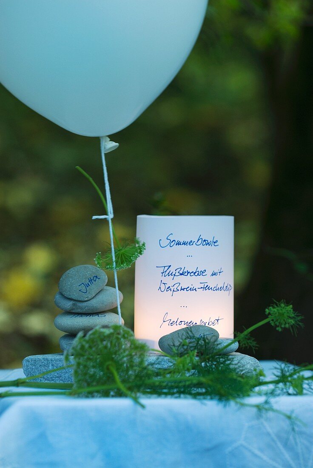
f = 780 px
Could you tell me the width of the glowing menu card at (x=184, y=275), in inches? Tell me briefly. It measures about 5.7 inches.
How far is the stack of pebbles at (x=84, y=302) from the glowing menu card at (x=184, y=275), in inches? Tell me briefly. The distance is about 5.8 inches.
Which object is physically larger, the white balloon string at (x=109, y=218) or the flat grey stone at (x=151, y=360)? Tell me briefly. The bigger one is the flat grey stone.
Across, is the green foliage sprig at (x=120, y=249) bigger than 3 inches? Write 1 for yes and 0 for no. 0
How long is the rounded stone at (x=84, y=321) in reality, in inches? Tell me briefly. It's about 3.8 inches long.
